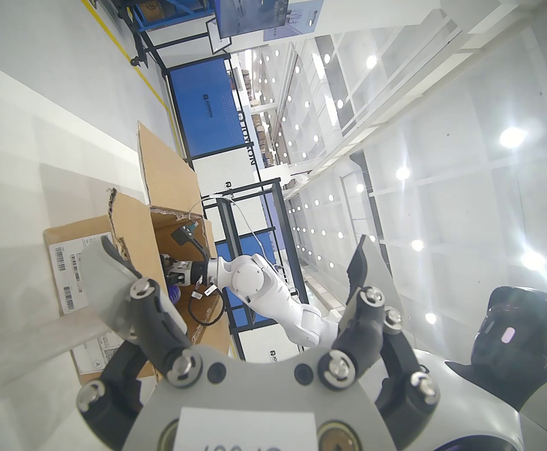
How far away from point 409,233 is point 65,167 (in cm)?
580.2

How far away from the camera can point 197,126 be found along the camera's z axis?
3322 millimetres

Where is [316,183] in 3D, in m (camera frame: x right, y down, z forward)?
(2.111, -1.736, 7.783)

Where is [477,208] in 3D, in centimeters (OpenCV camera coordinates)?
(359.4, -34.6, 316.9)

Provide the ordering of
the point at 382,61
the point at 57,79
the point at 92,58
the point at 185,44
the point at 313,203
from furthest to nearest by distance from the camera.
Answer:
1. the point at 313,203
2. the point at 382,61
3. the point at 185,44
4. the point at 92,58
5. the point at 57,79

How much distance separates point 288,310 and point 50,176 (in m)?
0.540

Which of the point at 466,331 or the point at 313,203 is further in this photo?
the point at 313,203

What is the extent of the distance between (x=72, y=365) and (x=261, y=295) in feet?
1.103

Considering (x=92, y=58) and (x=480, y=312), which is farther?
(x=480, y=312)

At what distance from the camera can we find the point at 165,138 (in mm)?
2737

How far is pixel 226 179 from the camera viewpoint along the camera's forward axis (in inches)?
133.33

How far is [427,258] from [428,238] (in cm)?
46.4

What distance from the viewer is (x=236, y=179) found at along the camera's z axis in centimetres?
339.3

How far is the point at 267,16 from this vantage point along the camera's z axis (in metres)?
2.272

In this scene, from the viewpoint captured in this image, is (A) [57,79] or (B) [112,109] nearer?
(A) [57,79]

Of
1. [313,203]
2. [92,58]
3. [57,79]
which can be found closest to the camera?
[57,79]

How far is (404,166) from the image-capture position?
4.513 meters

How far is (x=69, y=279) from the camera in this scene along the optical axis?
0.260m

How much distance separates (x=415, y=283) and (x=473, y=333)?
147.9 cm

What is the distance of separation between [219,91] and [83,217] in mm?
3732

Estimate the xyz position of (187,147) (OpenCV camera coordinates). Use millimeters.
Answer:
(-1222, -1350, 3338)

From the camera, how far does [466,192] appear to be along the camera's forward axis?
331.0cm

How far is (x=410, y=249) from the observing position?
4781mm
